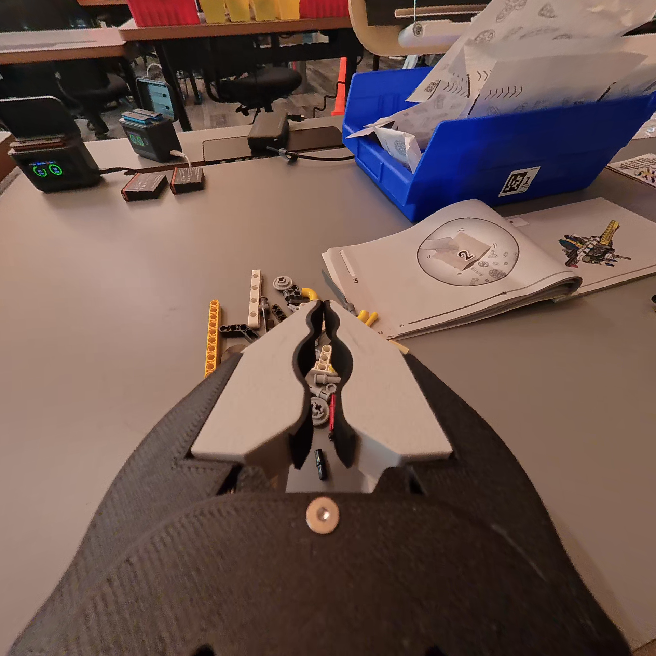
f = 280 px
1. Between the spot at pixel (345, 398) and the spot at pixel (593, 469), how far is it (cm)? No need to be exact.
18 cm
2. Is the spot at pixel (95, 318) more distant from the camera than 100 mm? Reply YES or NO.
YES
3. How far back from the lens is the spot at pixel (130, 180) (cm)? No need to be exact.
37 cm
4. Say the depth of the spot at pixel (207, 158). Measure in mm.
452 mm
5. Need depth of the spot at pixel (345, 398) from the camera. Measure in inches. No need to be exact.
3 in
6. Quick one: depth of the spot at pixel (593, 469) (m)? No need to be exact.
0.16 m
